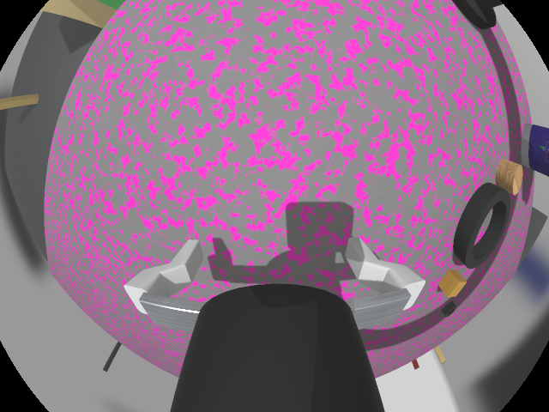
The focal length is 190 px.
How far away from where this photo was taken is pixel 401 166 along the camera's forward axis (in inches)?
4.66

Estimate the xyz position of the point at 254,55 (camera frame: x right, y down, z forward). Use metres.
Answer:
(-0.013, -0.096, 0.094)

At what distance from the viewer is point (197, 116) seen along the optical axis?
11.1 centimetres

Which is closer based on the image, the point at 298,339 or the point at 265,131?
the point at 298,339

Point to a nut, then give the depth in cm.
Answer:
(448, 308), 18.5 cm

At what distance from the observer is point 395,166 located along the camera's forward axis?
0.119m

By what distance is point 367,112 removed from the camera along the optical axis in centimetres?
10.6

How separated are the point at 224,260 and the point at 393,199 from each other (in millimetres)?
148

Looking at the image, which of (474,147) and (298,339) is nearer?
(298,339)

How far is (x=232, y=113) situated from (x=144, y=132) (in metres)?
0.073

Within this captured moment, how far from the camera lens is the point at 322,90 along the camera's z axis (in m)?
0.102

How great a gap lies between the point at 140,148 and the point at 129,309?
26.5 centimetres

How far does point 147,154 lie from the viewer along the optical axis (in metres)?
0.121

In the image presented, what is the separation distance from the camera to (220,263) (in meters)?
0.157

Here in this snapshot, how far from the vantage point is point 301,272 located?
0.157 meters

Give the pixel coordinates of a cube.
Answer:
[452,283]

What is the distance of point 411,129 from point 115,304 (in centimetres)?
45.1

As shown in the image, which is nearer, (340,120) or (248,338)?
(248,338)

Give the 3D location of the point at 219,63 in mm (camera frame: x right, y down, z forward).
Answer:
(-36, -93, 96)
